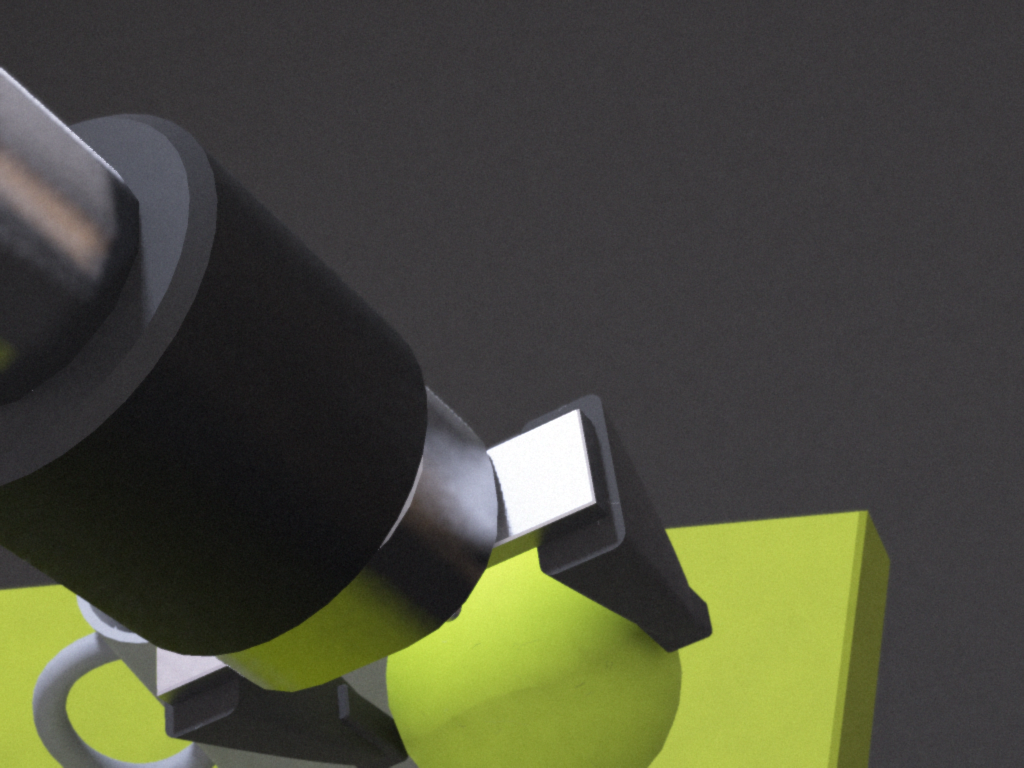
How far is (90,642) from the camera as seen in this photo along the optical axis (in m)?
0.607

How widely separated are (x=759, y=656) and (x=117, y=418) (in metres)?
0.350

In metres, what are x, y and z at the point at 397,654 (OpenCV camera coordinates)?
(-0.024, 0.057, 0.434)

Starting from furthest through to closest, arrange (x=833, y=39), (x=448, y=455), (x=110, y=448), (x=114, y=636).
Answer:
(x=833, y=39), (x=114, y=636), (x=448, y=455), (x=110, y=448)

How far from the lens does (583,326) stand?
201.3 cm

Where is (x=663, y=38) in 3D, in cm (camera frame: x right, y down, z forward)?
(16.7, -38.0, 228.3)

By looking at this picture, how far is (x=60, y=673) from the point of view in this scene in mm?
606

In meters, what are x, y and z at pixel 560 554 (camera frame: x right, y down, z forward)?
(0.009, 0.031, 0.378)

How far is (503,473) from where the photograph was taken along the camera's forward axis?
15.24 inches

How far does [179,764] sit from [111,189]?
1.189 ft

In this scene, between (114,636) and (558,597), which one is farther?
(114,636)

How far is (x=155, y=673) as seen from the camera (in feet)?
1.935

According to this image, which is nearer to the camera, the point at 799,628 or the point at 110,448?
the point at 110,448

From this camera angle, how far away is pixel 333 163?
2.376 meters

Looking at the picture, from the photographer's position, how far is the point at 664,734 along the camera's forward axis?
1.426 ft

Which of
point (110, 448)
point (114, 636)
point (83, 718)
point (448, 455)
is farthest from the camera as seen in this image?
point (83, 718)

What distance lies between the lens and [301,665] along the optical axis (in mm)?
375

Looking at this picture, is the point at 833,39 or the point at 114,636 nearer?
the point at 114,636

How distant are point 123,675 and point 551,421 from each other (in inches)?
14.91

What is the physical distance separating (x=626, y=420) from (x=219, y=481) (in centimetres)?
158.7

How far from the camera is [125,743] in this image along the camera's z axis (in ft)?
2.304

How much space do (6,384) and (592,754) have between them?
16.2 centimetres

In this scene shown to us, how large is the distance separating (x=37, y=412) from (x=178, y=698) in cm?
11.3
